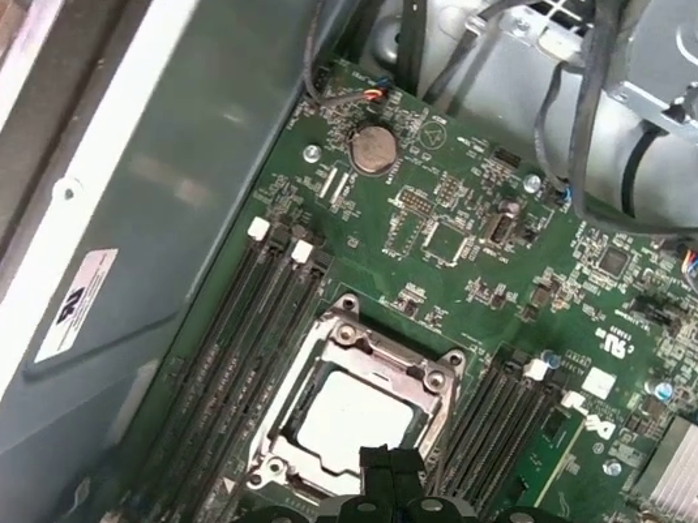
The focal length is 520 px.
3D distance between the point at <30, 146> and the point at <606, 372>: 246 mm.
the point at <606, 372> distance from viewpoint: 243 mm.
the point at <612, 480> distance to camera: 245 mm.
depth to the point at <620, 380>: 243 mm.
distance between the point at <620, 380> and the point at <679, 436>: 36 mm.
